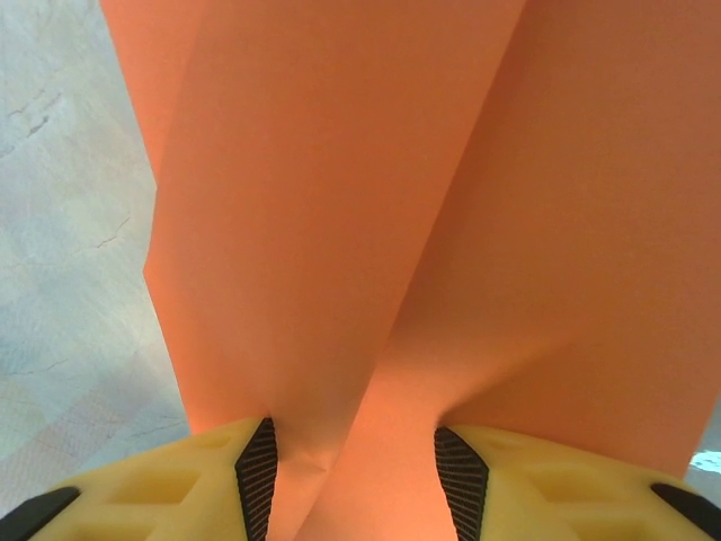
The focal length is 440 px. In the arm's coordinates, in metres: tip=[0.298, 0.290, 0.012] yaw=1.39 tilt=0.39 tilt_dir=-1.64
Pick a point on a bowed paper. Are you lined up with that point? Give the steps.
Bowed paper: at (339, 225)
Going straight down, the gripper lands at: (362, 439)
Error right in the image ≈ -0.003 m
Error up in the image ≈ 0.048 m
Image right, in the arm's axes = (cos(yaw), sin(yaw)) = (cos(1.39), sin(1.39)) = (0.180, 0.984)
Image up, in the arm's axes = (-sin(yaw), cos(yaw)) = (-0.984, 0.180)
Move = error right · image right + error up · image up = -0.003 · (0.180, 0.984) + 0.048 · (-0.984, 0.180) = (-0.048, 0.006) m
Target = tip + move = (0.298, 0.290) + (-0.048, 0.006) = (0.250, 0.296) m
Length of the move = √((-0.048)² + 0.006²) = 0.048 m
Lined up (within 0.02 m)? 0.048 ≥ 0.02, so no
